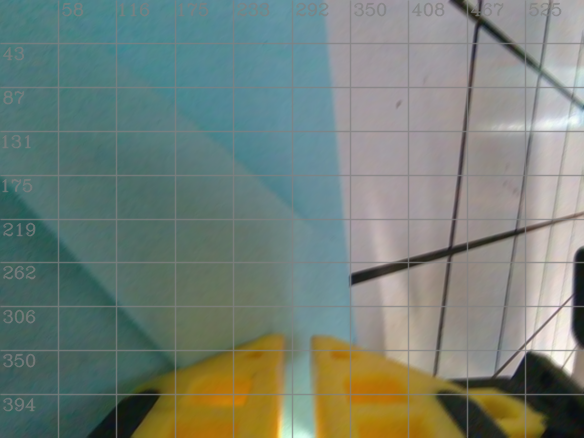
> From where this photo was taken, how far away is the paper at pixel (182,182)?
I'd say 7.1 cm.
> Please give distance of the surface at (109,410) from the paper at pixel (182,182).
They're about 4.6 cm apart.
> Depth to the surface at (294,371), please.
It's roughly 9.8 cm from the lens.
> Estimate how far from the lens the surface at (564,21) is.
Roughly 23.6 cm from the viewpoint.
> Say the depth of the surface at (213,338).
Around 8.1 cm.
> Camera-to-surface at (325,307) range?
It's 10.6 cm away.
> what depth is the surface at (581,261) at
Depth: 12.9 cm.
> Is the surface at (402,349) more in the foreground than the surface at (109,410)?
No.
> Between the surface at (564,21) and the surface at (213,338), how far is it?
Looks like 29.7 cm.
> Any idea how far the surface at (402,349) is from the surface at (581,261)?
7.3 cm
